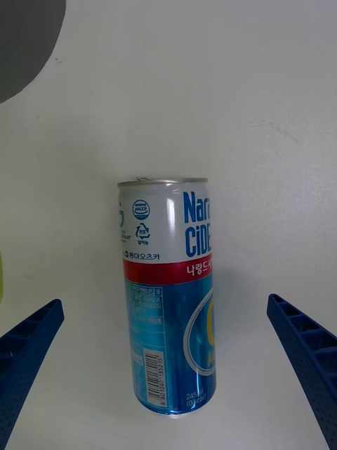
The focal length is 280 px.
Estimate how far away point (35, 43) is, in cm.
17.2
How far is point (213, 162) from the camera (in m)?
0.178
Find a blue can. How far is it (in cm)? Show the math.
Location: (169, 295)
Edge pixels: (163, 179), (172, 415)
Span in the image = sqrt((172 - 163)^2 + (415 - 179)^2) = 236 px
Physical span ≈ 12.8 cm
Distance from the camera = focal length * physical span / span in the image = 280 * 12.8 / 236 = 15.2 cm
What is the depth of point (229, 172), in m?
0.177
